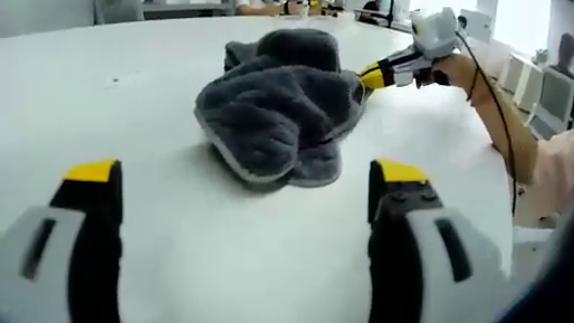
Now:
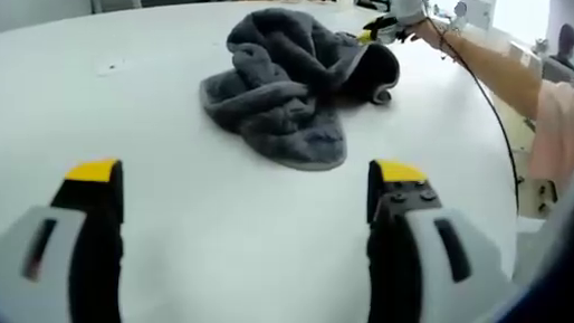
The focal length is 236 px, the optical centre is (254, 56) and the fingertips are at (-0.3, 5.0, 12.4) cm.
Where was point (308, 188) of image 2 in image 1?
[304, 202]
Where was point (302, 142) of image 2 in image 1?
[297, 160]
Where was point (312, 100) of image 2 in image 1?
[309, 115]
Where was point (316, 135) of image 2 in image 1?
[312, 154]
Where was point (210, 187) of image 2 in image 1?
[208, 199]
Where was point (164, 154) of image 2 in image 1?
[164, 166]
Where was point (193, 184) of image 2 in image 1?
[192, 196]
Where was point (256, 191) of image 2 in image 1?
[252, 204]
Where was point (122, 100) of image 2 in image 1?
[124, 112]
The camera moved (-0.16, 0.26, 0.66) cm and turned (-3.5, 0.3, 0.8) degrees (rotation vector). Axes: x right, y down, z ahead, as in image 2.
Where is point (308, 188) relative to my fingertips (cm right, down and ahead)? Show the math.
In image 1: (304, 202)
Lens distortion: too large to triangulate
Estimated depth ≈ 17.6 cm
Right of the camera ≈ 4.6 cm
Down from the camera ≈ 11.3 cm
Offset = (right, down, depth) − fingertips = (4.6, 11.3, 17.6) − (-0.3, 5.0, 12.4) = (4.9, 6.3, 5.2) cm
Would the fingertips close on that exact spot? no
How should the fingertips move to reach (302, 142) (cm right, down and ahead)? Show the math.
In image 1: (297, 160)
Lens distortion: small
Corrected for the turn = (297, 160) rotated by (3.5, -0.3, -0.8) degrees = (296, 143)
Shift in x = 296 − 302 = -6 px, too small to triangulate
Estimated depth ≈ 20.9 cm
Right of the camera ≈ 4.5 cm
Down from the camera ≈ 8.1 cm
Offset = (right, down, depth) − fingertips = (4.5, 8.1, 20.9) − (-0.3, 5.0, 12.4) = (4.8, 3.1, 8.5) cm
Would the fingertips close on that exact spot? no
